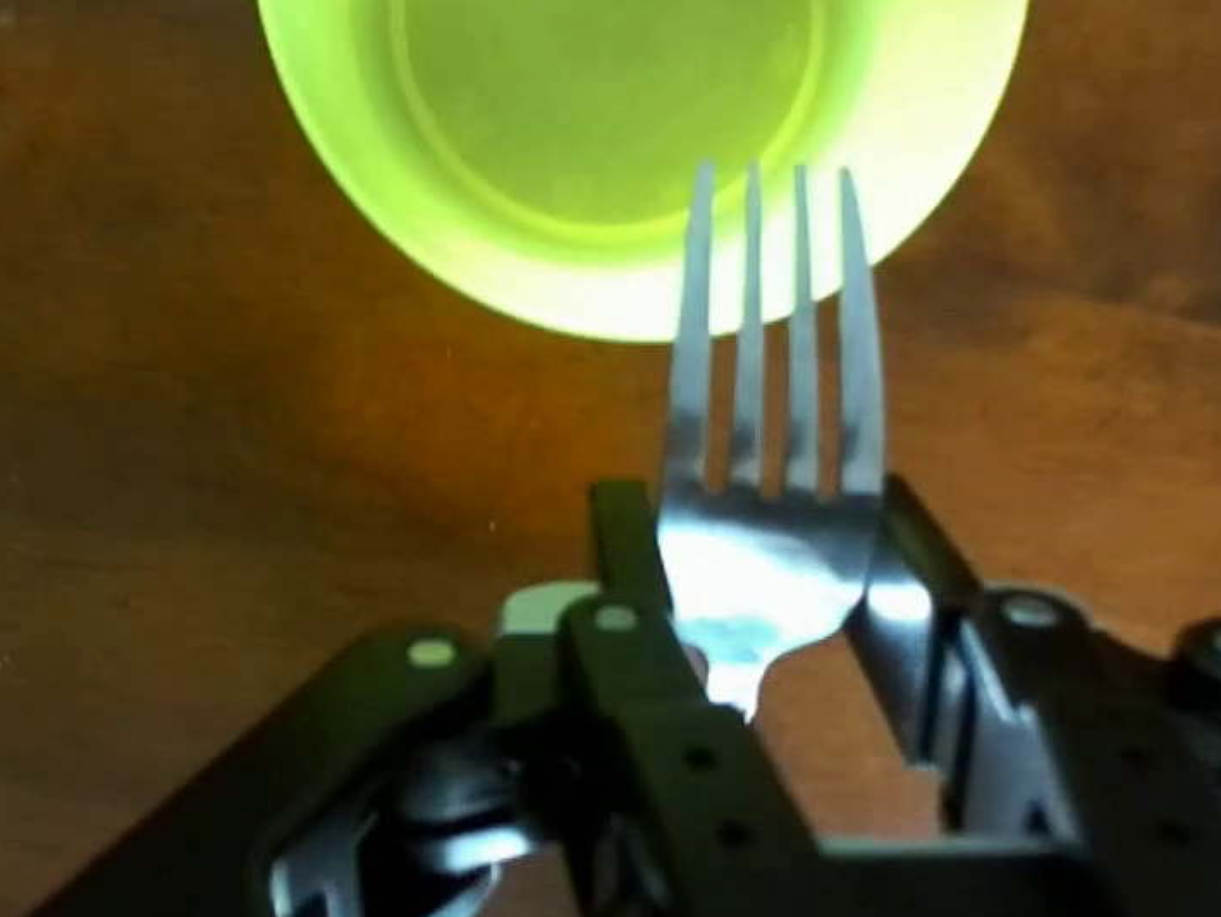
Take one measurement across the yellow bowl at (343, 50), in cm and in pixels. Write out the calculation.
Actual size ≈ 11.3 cm
Edges: (276, 68), (1012, 68)
Apparent size = 1012 - 276 = 736 px
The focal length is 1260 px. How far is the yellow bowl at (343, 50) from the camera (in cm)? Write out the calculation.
Depth = focal length × actual size / apparent size = 1260 × 11.3 / 736 = 19.3 cm
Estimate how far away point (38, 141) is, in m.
0.234
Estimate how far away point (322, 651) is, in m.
0.244
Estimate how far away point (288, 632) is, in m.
0.243
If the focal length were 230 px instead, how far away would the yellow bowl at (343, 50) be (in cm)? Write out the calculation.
Depth = focal length × actual size / apparent size = 230 × 11.3 / 736 = 3.5 cm
